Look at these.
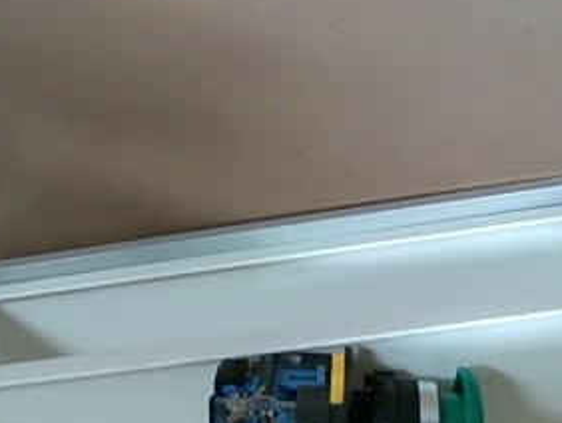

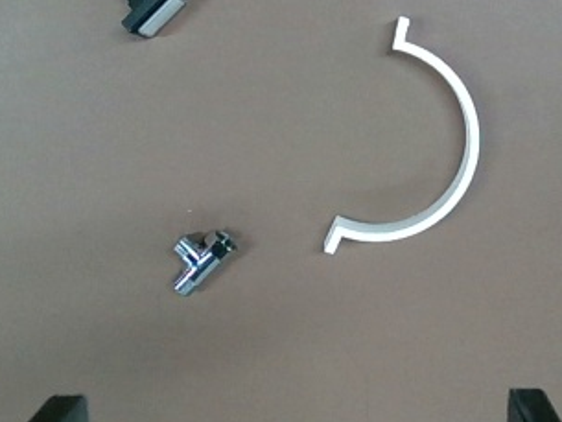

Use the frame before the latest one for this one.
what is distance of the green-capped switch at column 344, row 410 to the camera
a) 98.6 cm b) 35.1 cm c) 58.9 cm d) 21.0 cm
d) 21.0 cm

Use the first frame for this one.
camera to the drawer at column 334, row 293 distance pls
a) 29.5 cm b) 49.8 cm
a) 29.5 cm

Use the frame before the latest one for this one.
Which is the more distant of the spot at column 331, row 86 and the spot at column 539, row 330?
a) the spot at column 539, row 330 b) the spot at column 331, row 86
b) the spot at column 331, row 86

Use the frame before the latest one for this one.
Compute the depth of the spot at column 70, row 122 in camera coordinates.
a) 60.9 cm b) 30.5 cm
b) 30.5 cm

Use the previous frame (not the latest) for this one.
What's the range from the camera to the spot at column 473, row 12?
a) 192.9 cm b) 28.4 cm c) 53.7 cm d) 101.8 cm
b) 28.4 cm

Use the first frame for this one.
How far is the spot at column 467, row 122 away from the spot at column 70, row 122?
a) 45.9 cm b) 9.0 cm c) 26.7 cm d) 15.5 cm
d) 15.5 cm

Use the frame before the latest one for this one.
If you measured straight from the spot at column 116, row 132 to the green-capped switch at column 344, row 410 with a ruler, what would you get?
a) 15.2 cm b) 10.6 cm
a) 15.2 cm

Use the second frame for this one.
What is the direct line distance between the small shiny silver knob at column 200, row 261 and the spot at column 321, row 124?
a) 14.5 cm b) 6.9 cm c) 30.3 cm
a) 14.5 cm

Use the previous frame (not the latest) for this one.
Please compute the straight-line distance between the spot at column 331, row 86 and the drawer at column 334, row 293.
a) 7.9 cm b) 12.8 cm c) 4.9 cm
a) 7.9 cm

